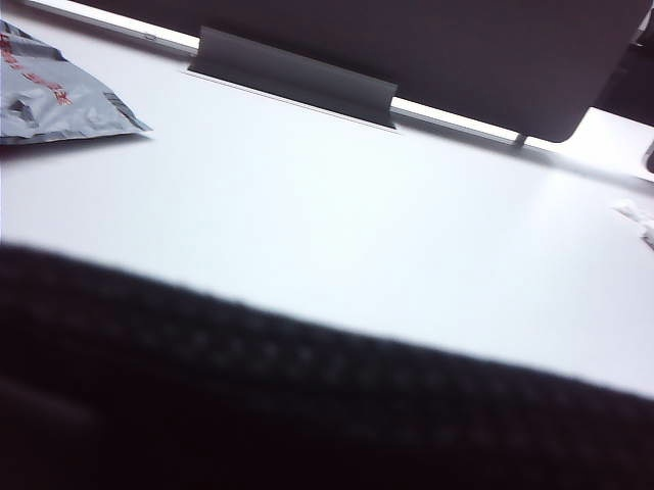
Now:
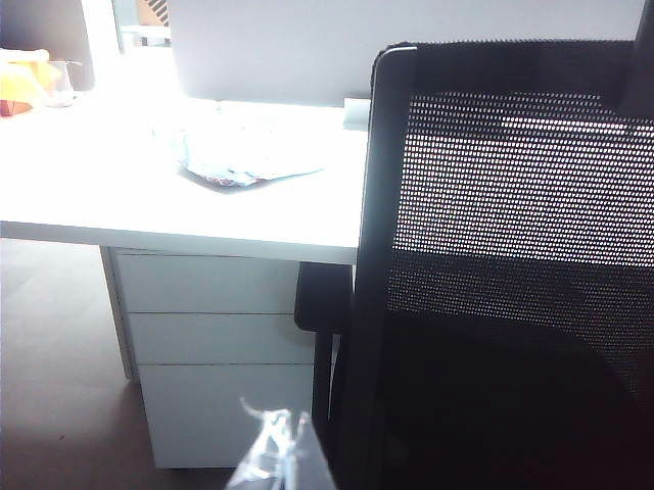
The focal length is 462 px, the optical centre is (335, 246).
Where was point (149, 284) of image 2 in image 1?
out of view
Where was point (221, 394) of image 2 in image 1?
out of view
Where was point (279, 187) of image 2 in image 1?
[28, 164]
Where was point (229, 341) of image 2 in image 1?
out of view
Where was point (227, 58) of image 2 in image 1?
out of view
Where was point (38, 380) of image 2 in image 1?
out of view
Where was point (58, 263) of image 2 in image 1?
out of view
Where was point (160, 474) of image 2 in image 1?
out of view
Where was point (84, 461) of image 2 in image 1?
out of view
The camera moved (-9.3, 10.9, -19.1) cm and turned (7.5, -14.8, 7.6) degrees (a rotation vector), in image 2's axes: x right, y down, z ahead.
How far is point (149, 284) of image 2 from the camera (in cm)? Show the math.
Match in image 1: out of view, so can't triangulate
Depth by eye ≈ 90.5 cm
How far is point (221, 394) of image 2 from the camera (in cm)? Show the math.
Match in image 1: out of view, so can't triangulate
Depth by eye ≈ 104.9 cm
